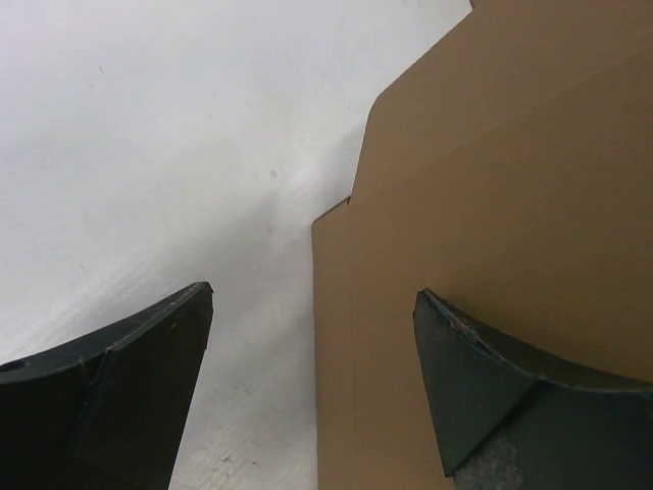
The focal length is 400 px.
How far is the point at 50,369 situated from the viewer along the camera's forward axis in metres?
0.072

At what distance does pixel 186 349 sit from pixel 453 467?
8.3 cm

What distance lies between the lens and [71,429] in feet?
0.226

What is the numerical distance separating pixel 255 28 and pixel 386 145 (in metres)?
0.159

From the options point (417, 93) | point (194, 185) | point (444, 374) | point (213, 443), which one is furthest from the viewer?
point (194, 185)

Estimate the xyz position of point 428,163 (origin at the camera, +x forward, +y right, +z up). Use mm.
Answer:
(163, 42, 35)

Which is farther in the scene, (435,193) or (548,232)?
(435,193)

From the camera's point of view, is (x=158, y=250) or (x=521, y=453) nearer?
(x=521, y=453)

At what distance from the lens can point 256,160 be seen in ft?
0.865

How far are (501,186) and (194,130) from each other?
7.56 inches

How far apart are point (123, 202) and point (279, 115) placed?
11.7 centimetres

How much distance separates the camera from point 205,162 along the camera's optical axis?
249 millimetres

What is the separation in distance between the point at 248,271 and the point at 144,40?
158 millimetres

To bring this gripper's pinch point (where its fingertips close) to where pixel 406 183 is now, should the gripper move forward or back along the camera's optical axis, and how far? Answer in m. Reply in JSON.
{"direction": "forward", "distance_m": 0.026}

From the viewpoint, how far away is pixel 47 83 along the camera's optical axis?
0.220 metres

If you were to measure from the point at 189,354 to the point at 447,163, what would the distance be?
11.4cm

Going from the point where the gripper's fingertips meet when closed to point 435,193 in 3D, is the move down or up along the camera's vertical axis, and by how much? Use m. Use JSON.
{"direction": "up", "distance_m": 0.039}

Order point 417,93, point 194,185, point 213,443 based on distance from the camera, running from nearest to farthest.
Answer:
point 417,93 → point 213,443 → point 194,185

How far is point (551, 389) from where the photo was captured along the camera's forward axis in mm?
61

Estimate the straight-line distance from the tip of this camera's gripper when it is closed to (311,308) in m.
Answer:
0.114

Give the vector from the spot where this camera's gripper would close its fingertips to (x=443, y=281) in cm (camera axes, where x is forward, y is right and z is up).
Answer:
(-0.1, 4.9, 0.5)

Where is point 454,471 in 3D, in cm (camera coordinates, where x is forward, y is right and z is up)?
(10.2, 3.3, -5.7)

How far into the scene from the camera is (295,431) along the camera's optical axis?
0.242 m

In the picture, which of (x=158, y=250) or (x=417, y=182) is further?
(x=158, y=250)

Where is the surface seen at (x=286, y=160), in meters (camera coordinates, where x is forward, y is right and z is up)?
(0.273, -0.026, 0.060)

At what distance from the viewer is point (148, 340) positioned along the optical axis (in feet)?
0.320

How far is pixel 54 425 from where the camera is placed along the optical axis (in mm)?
64
